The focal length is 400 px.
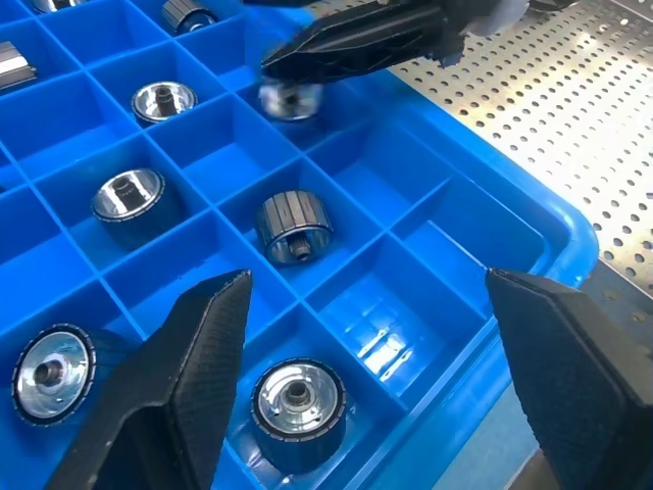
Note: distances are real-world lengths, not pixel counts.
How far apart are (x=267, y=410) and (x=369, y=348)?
0.057 metres

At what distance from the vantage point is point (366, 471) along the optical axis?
120mm

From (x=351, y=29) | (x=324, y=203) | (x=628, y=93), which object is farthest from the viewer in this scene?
(x=628, y=93)

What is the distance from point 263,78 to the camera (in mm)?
183

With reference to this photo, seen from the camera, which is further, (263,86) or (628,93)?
(628,93)

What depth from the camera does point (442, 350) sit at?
18.0cm

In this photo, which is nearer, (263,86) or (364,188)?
(263,86)

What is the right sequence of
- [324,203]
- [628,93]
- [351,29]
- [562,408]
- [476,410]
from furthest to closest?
1. [628,93]
2. [324,203]
3. [351,29]
4. [476,410]
5. [562,408]

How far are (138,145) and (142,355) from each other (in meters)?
0.149

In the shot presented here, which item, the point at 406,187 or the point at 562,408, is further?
the point at 406,187

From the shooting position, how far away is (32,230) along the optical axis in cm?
17.3

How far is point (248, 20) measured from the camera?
0.242 metres

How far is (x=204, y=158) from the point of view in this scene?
22.2 centimetres

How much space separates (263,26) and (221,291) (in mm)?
208

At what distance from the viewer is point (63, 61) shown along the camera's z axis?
21.0 cm

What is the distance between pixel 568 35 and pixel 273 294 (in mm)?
418

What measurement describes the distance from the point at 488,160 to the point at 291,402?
13.3 cm

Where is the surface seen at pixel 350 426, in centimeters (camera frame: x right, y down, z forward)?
(0.9, 7.1, 15.7)

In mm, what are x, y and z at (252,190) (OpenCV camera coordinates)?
(-33, -25, 182)

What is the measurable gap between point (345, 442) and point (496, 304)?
0.091 m

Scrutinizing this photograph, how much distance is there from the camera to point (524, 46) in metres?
0.373

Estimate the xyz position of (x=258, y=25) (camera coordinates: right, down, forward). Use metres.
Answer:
(-0.041, -0.132, 0.238)

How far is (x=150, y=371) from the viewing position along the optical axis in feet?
0.202
